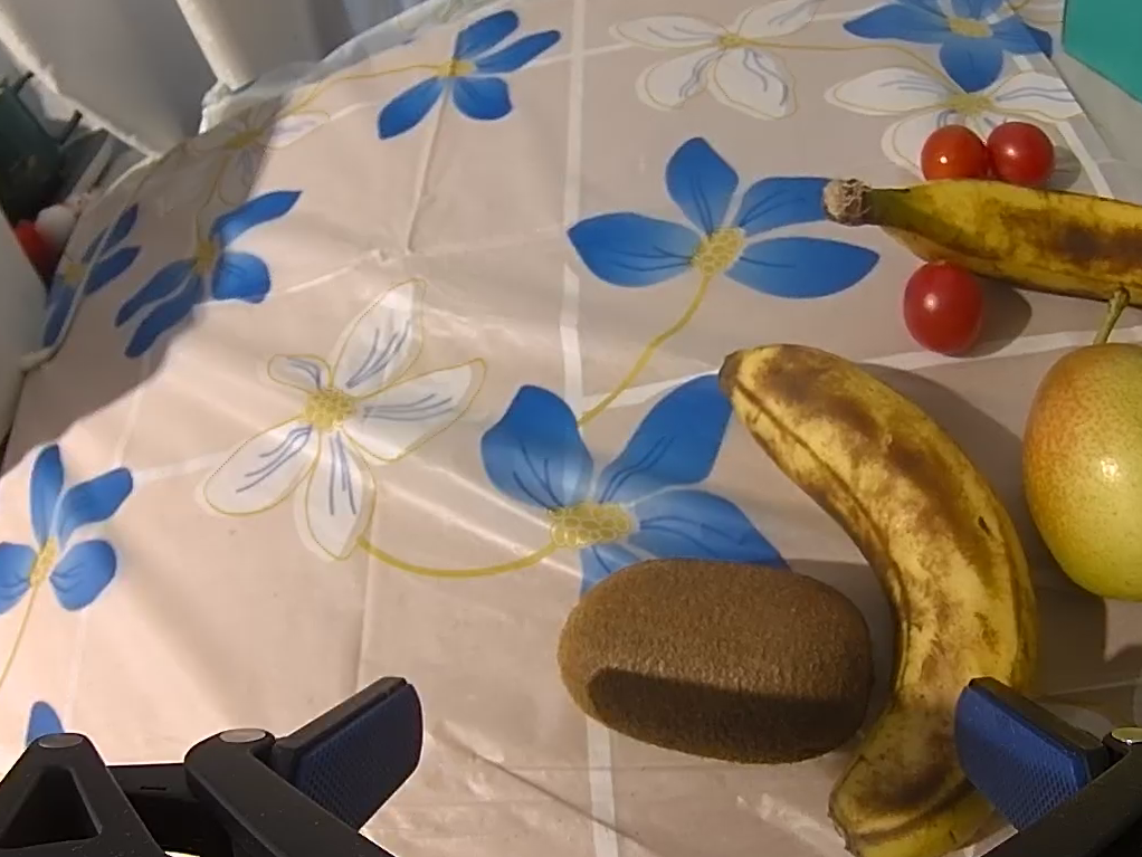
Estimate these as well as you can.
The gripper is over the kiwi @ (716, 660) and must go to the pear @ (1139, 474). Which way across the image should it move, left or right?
right
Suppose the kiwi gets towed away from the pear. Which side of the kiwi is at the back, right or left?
right
